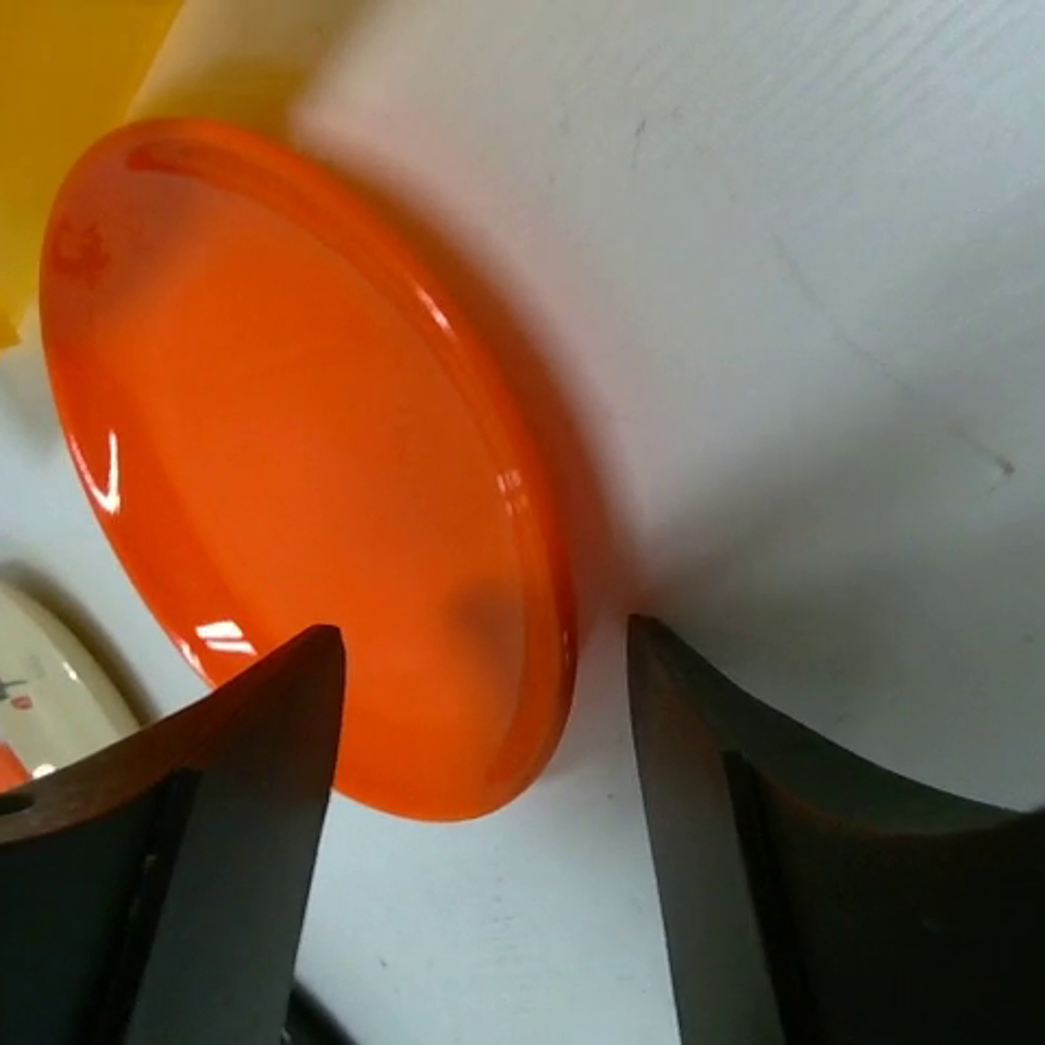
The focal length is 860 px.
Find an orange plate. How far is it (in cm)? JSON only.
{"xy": [297, 436], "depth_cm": 18.0}
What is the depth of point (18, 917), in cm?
5.4
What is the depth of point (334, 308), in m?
0.155
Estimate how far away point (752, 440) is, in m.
0.124
